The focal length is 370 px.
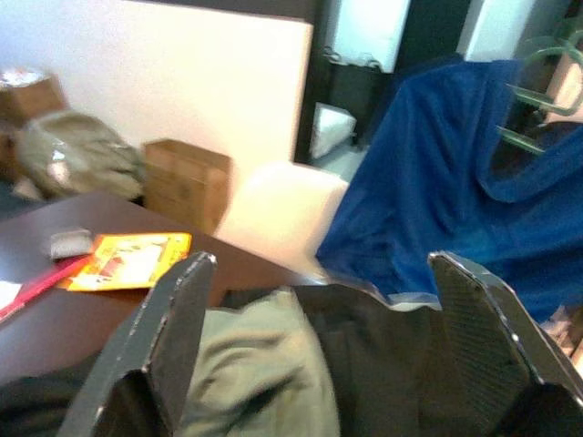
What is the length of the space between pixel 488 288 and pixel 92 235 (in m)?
0.577

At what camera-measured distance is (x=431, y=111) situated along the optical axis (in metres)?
0.449

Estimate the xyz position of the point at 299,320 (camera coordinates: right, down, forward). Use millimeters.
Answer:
(4, 91, 326)

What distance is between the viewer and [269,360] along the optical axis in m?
0.278

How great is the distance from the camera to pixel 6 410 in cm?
27.8

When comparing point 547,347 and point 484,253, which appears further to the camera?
point 484,253

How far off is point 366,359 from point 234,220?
0.462 m

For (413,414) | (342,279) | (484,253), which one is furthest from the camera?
(342,279)

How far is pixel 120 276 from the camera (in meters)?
0.468

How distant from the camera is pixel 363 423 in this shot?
26.0cm

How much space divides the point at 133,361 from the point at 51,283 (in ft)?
1.544

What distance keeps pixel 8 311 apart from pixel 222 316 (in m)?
0.260

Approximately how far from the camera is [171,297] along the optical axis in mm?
82

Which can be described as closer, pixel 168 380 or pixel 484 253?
pixel 168 380

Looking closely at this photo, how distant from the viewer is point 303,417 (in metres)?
0.255

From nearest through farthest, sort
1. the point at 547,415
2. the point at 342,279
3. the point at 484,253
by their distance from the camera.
the point at 547,415 < the point at 484,253 < the point at 342,279

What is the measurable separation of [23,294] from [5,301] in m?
0.017

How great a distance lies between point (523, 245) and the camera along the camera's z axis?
16.46 inches

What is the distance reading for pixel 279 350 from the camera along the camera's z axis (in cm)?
29.0

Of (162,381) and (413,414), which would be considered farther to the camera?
(413,414)

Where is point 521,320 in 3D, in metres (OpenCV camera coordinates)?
(0.047, 0.021, 0.075)

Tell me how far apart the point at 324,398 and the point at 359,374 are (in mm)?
42

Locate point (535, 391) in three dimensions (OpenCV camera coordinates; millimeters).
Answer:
(44, 32, 66)
